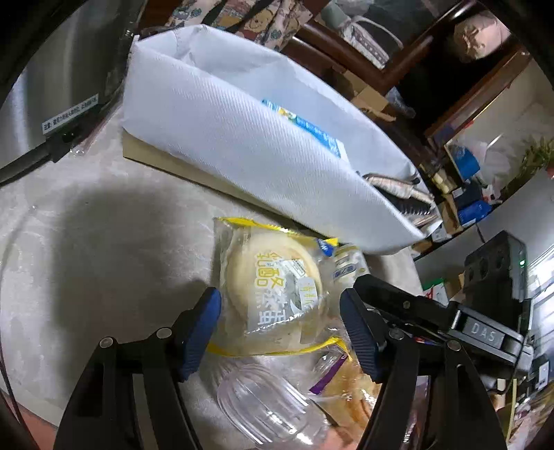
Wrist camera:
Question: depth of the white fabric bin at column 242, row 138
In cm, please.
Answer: 10.5 cm

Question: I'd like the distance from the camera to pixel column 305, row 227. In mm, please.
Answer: 188 mm

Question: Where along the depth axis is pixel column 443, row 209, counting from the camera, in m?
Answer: 1.132 m

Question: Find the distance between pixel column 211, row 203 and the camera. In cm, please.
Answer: 16.6 cm

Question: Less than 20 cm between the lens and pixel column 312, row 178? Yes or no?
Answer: yes

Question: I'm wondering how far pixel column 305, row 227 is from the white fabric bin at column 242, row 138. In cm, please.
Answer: 10.3 cm

